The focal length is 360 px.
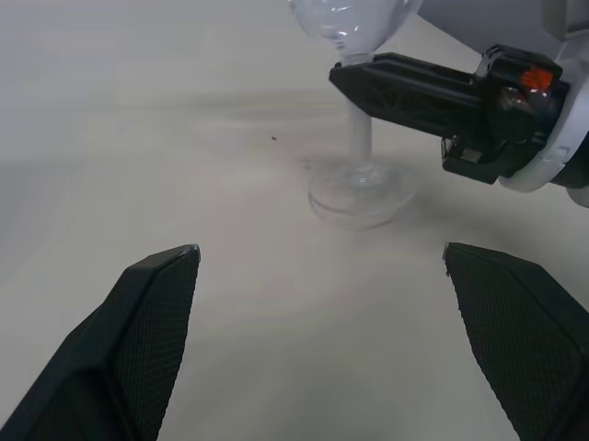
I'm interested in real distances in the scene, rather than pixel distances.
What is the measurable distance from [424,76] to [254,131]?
0.134 m

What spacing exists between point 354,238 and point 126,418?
0.563 feet

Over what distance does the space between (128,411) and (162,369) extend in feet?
0.043

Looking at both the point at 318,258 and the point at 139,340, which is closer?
the point at 139,340

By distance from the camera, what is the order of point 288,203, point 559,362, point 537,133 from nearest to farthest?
point 559,362, point 537,133, point 288,203

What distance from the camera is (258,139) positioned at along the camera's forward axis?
10.28 inches

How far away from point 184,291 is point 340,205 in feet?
0.519

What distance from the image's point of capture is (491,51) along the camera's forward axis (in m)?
0.167

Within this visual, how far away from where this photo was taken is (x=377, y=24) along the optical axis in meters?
0.166

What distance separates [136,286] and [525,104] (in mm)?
163

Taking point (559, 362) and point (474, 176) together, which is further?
point (474, 176)

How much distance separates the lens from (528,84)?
0.151m

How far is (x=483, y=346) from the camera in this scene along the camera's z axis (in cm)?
8.4

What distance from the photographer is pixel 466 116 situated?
6.45 inches

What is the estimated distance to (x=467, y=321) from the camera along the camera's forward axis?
0.299ft

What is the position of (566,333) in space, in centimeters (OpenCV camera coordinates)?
(4.6, 1.9, 6.1)

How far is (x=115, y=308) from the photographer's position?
0.065 meters

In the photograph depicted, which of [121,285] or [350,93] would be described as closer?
[121,285]

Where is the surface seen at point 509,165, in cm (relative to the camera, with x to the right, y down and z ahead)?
(10.2, -2.7, 17.0)

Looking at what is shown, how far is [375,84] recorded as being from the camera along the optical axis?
17.3cm

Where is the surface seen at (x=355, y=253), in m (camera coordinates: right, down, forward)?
(0.036, 0.018, 0.209)

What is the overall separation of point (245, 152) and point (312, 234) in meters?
0.078

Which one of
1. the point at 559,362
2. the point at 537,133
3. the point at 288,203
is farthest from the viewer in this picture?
the point at 288,203
